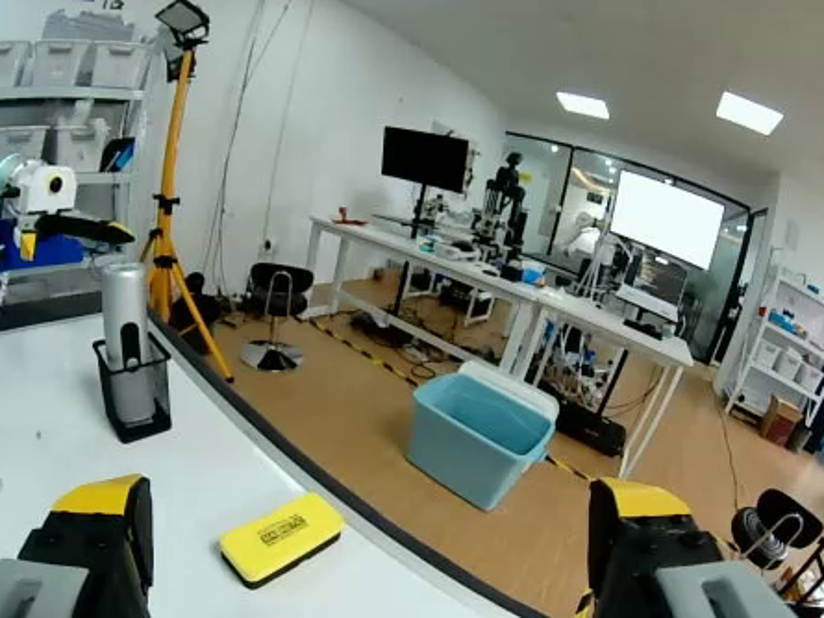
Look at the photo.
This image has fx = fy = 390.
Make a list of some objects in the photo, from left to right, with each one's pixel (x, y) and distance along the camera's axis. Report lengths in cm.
white storage bin: [78, 148], 128.1 cm
white storage bin: [121, 65], 125.0 cm
black mesh pen holder: [136, 398], 35.8 cm
yellow tripod: [165, 272], 180.2 cm
yellow whiteboard eraser: [260, 550], 26.6 cm
black monitor: [439, 161], 231.4 cm
light blue plastic bin: [473, 437], 131.7 cm
white table: [673, 356], 127.4 cm
white display screen: [680, 224], 146.6 cm

